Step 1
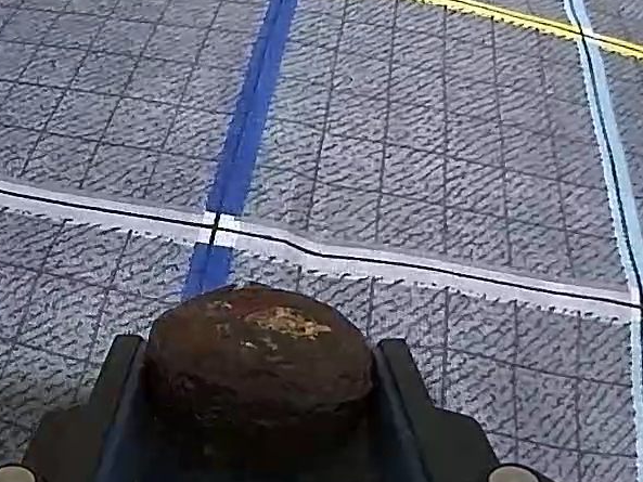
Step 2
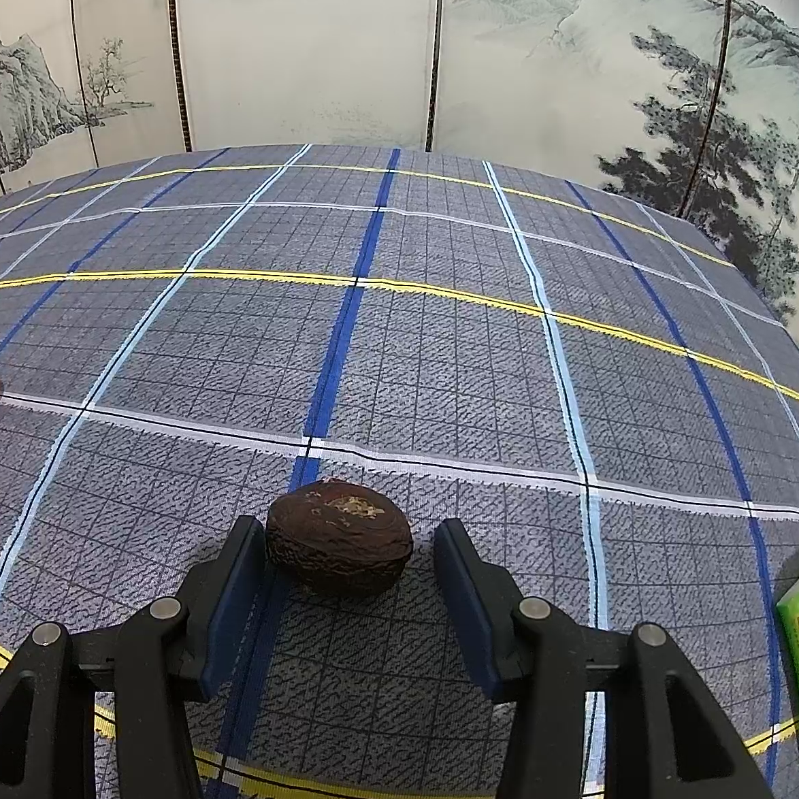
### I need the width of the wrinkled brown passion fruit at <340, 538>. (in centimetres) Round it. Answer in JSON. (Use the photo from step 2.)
{"value_cm": 4}

